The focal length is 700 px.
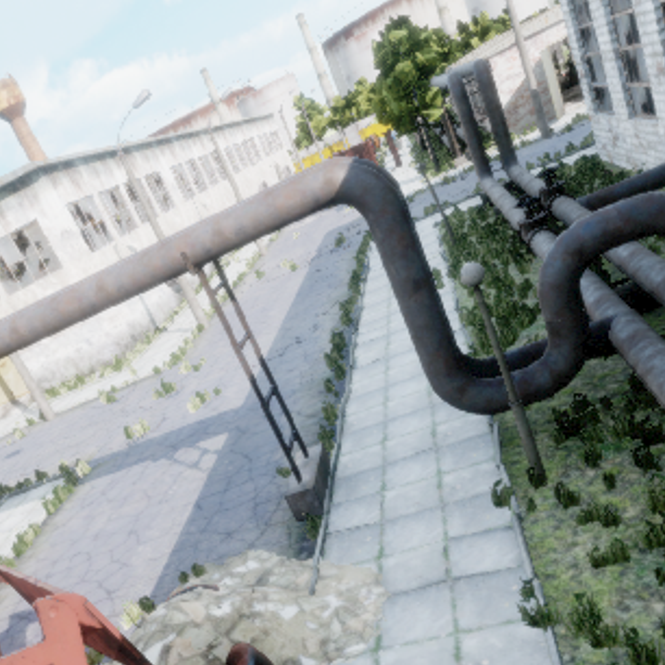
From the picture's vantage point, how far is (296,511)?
1223 cm

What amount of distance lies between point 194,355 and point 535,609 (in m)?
22.9

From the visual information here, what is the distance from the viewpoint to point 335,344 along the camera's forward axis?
20572mm

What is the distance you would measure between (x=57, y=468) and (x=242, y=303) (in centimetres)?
1589

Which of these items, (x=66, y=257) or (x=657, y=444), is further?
(x=66, y=257)

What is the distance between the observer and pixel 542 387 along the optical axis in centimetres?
1132

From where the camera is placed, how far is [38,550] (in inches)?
625

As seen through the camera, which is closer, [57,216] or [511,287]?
[511,287]

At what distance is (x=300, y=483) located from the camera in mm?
12376

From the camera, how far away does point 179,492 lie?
1585cm

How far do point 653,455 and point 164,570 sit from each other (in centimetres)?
839

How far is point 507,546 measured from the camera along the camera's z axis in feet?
31.2

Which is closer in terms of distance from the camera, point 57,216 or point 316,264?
point 57,216

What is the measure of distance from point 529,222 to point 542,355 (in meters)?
8.05

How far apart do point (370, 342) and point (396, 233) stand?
33.3ft

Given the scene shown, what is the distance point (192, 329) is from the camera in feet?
116

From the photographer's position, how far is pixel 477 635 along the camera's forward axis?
810 centimetres

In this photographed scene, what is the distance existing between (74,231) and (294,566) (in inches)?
1089

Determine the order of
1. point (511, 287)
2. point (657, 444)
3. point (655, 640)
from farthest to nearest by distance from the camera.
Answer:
point (511, 287) → point (657, 444) → point (655, 640)

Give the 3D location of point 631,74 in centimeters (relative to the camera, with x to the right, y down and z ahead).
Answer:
(923, -788, 2562)

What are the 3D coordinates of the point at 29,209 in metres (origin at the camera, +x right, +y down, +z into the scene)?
(-14.76, -5.87, 33.45)

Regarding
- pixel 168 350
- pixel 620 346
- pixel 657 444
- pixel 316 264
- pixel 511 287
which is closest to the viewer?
pixel 657 444

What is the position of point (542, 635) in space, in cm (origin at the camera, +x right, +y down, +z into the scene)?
(234, 343, 777)
